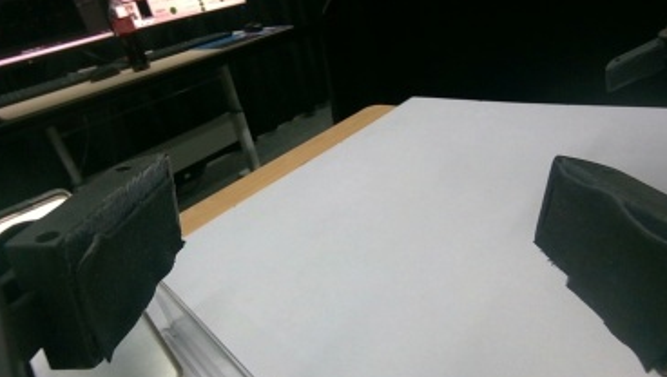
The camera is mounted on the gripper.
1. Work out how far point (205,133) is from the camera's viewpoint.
1.848 metres
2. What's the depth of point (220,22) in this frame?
2.166 metres
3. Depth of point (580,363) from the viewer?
0.230 metres
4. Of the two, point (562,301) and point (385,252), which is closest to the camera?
point (562,301)
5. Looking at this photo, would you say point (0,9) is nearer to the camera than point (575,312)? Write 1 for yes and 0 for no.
0
